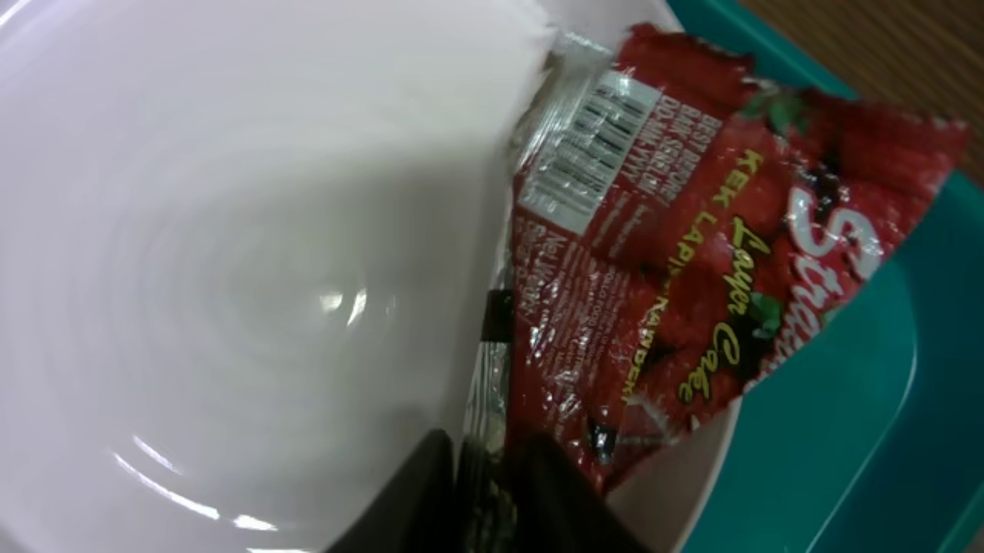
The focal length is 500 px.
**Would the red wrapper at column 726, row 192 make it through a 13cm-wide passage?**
Yes.

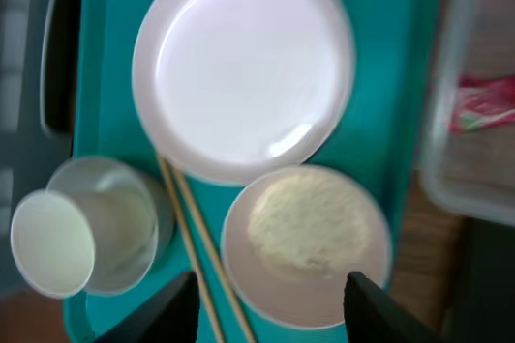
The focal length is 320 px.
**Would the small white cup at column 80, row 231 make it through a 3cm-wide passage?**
No.

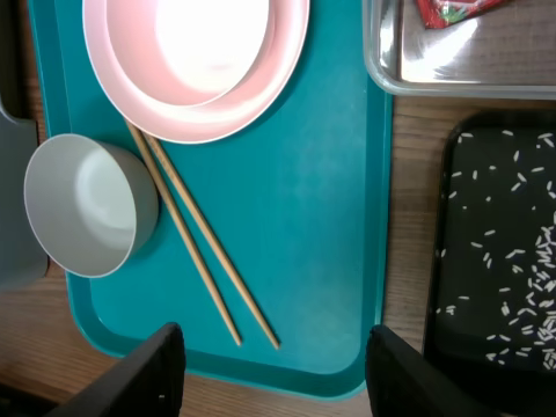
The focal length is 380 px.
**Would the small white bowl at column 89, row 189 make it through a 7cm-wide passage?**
No.

